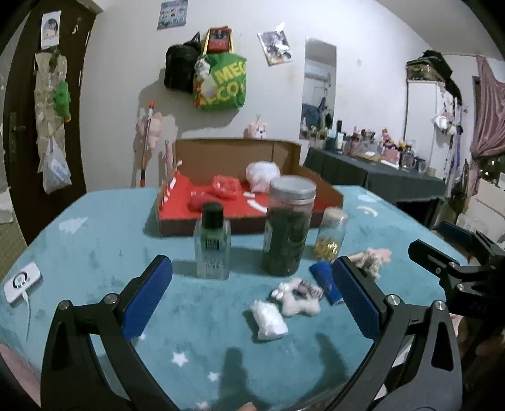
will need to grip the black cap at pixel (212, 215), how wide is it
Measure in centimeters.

approx. 2.3cm

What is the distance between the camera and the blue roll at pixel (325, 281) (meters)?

approx. 0.232m

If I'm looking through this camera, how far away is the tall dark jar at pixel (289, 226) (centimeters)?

approx. 22.3cm

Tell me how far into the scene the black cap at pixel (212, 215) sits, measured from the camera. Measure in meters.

approx. 0.206m

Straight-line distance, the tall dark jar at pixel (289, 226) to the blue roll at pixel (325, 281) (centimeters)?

approx. 9.5cm

